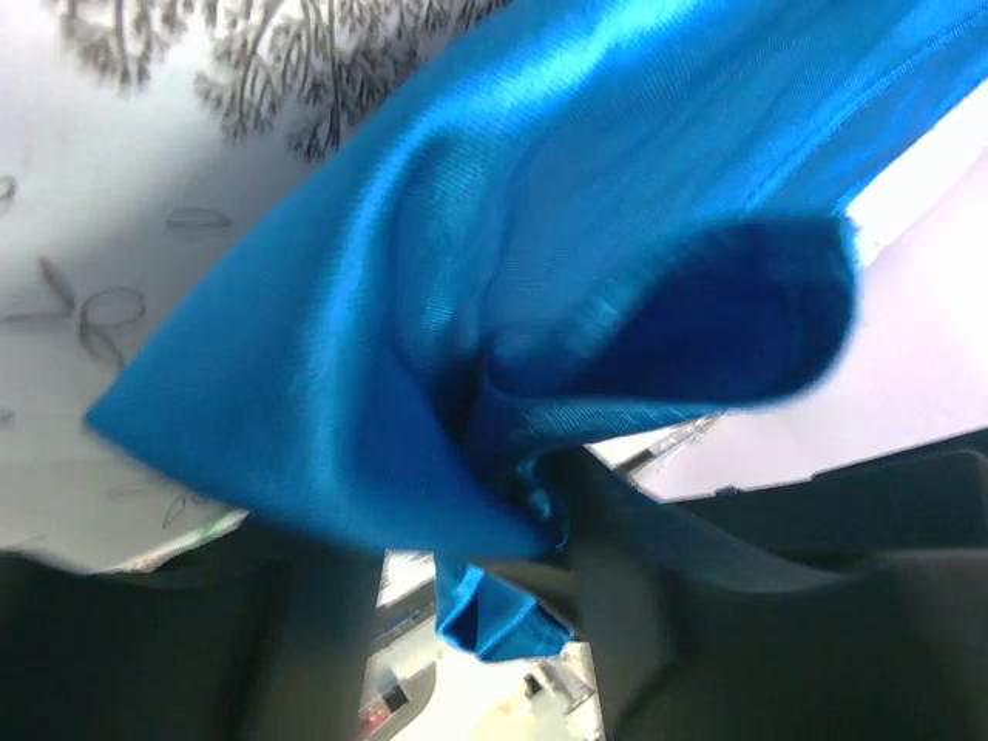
How far is the blue cloth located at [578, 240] from the end of the gripper fingers? -> 7.0 centimeters
